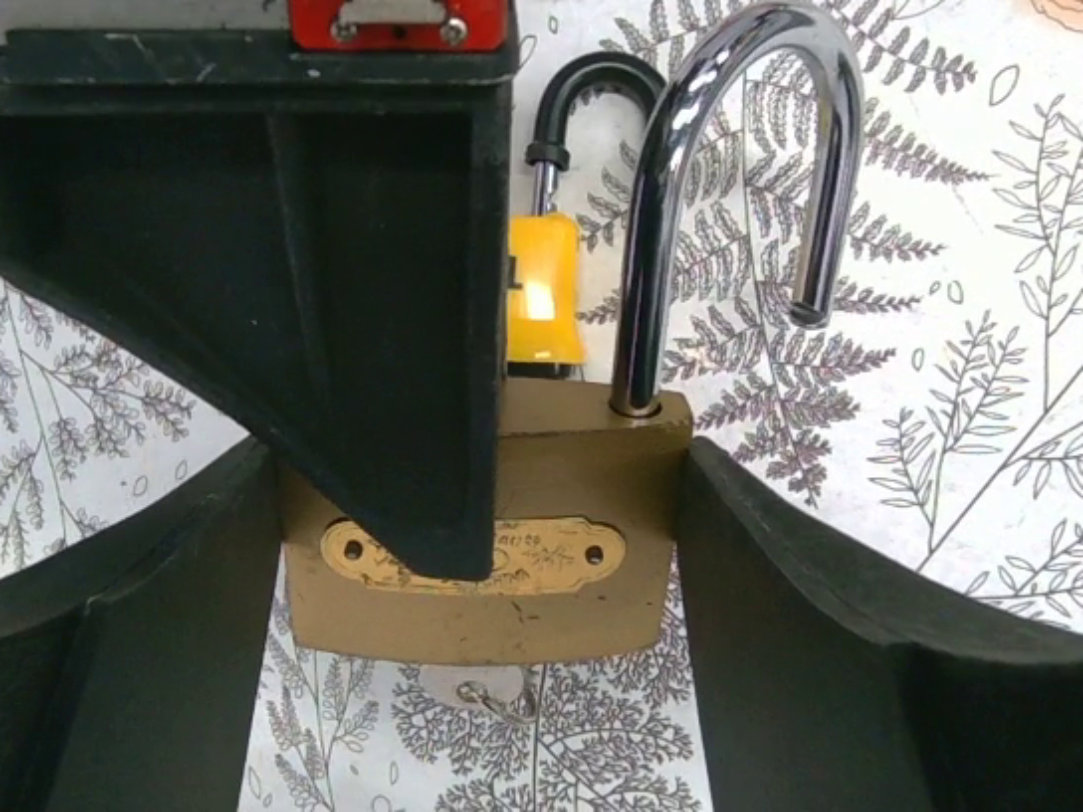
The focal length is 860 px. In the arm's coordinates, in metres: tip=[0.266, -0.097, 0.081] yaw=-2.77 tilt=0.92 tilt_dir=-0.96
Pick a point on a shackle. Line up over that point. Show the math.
Shackle: pixel (781, 24)
Going straight down, the gripper lands at: (483, 451)
Gap right in the picture ≈ 0.050 m
Gap up in the picture ≈ 0.064 m
Picture right, in the arm's axes = (cos(yaw), sin(yaw)) = (cos(-2.77), sin(-2.77)) = (-0.932, -0.363)
Picture up, in the arm's axes = (-sin(yaw), cos(yaw)) = (0.363, -0.932)
Move = gap right * picture right + gap up * picture up = 0.050 * (-0.932, -0.363) + 0.064 * (0.363, -0.932) = (-0.023, -0.078) m
Goal = tip + move = (0.266, -0.097) + (-0.023, -0.078) = (0.243, -0.175) m
Distance to move = sqrt((-0.023)^2 + (-0.078)^2) = 0.081 m
Lined up before the move (within 0.02 m)? 0.081 >= 0.02, so no
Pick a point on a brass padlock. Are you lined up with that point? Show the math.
Brass padlock: pixel (594, 438)
Going straight down, the gripper lands at: (483, 451)
Gap right in the picture ≈ 0.022 m
Gap up in the picture ≈ 0.004 m
Picture right, in the arm's axes = (cos(yaw), sin(yaw)) = (cos(-2.77), sin(-2.77)) = (-0.932, -0.363)
Picture up, in the arm's axes = (-sin(yaw), cos(yaw)) = (0.363, -0.932)
Move = gap right * picture right + gap up * picture up = 0.022 * (-0.932, -0.363) + 0.004 * (0.363, -0.932) = (-0.019, -0.012) m
Goal = tip + move = (0.266, -0.097) + (-0.019, -0.012) = (0.247, -0.109) m
Distance to move = sqrt((-0.019)^2 + (-0.012)^2) = 0.022 m
Lined up (within 0.02 m)? 0.022 >= 0.02, so no
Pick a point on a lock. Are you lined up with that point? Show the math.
Lock: pixel (546, 345)
Going straight down, the gripper lands at: (483, 451)
Gap right in the picture ≈ 0.001 m
Gap up in the picture ≈ 0.019 m
Picture right, in the arm's axes = (cos(yaw), sin(yaw)) = (cos(-2.77), sin(-2.77)) = (-0.932, -0.363)
Picture up, in the arm's axes = (-sin(yaw), cos(yaw)) = (0.363, -0.932)
Move = gap right * picture right + gap up * picture up = 0.001 * (-0.932, -0.363) + 0.019 * (0.363, -0.932) = (0.006, -0.018) m
Goal = tip + move = (0.266, -0.097) + (0.006, -0.018) = (0.272, -0.115) m
Distance to move = sqrt(0.006^2 + (-0.018)^2) = 0.019 m
Lined up (within 0.02 m)? 0.019 < 0.02, so yes
